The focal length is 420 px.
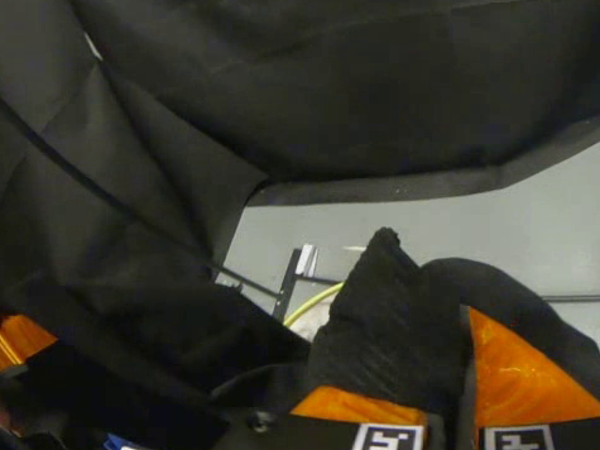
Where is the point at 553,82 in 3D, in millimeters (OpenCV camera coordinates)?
(556, -354, 715)

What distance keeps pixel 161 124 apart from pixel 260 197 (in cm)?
40.8

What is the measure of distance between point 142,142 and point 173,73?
0.199m

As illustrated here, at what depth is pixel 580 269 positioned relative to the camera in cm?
72.9

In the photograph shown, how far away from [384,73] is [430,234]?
1.464 feet

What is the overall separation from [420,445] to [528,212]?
3.063 ft

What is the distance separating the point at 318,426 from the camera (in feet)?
0.270

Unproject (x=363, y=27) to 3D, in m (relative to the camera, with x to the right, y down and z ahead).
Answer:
(0.103, -0.437, 0.703)

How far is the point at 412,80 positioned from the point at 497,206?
1.337 feet

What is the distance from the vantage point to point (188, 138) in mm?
1042

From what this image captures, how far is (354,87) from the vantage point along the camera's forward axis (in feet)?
2.730

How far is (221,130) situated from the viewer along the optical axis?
1.035m

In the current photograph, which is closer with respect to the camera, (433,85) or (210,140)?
(433,85)

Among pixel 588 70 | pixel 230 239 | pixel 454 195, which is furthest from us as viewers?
pixel 230 239

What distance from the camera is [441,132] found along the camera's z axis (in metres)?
0.888

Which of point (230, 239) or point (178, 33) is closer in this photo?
point (178, 33)

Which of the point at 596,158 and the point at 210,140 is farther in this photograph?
the point at 210,140

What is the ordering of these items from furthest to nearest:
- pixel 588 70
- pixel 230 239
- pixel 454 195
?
1. pixel 230 239
2. pixel 454 195
3. pixel 588 70

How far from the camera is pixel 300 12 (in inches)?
27.93

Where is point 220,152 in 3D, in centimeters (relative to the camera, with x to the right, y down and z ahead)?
(-23.3, -21.7, 112.6)

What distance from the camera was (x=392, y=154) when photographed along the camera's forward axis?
0.983 meters

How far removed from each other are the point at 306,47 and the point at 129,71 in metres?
0.483

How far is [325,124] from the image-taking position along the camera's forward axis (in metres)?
0.944
